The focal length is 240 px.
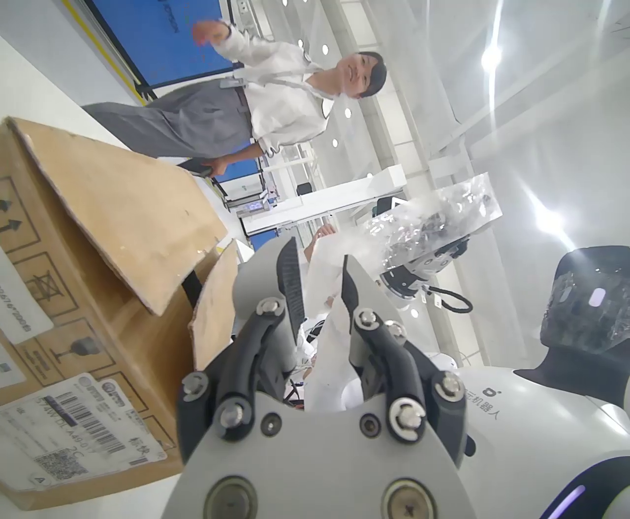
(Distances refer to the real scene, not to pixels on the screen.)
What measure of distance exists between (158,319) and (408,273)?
27.8 centimetres

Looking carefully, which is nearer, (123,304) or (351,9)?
(123,304)

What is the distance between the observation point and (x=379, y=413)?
61 mm

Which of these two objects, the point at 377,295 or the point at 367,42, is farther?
the point at 367,42

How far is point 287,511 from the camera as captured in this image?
43mm

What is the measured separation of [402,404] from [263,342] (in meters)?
0.049

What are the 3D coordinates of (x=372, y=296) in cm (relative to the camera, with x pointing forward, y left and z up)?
(10.9, -2.3, -1.7)

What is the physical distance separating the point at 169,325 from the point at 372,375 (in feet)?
0.550

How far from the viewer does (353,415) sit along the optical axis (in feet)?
0.200

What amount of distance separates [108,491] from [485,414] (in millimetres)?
421

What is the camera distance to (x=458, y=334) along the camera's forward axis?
502.3 centimetres

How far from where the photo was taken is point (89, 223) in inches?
4.52

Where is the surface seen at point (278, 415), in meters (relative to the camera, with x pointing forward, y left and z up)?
(0.061, 0.011, -0.042)

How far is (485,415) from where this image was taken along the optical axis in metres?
0.314

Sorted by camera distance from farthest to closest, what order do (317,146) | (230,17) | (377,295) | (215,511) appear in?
(317,146) > (230,17) > (377,295) > (215,511)

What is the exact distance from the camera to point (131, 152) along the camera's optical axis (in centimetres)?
19.7

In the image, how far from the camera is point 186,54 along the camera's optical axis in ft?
7.002

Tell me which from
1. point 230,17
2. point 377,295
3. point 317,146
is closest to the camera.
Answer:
point 377,295

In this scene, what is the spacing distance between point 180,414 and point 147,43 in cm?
308.9

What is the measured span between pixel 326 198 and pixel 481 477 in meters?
5.704

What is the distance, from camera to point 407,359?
0.076m

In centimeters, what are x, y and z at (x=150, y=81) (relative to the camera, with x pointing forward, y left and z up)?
(228.1, 177.4, 184.3)

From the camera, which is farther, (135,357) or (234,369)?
(135,357)
